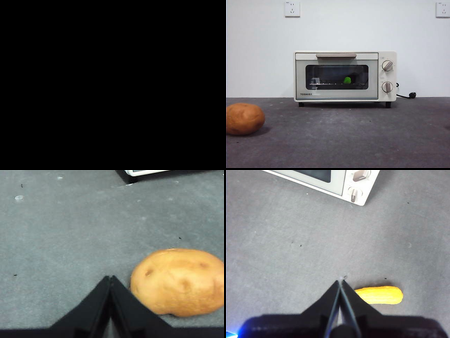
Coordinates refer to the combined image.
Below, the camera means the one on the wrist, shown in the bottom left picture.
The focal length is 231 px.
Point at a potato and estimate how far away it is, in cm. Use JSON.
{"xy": [182, 282], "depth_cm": 19.9}
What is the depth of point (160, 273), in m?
0.21
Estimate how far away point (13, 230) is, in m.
0.35
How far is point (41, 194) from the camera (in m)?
0.43
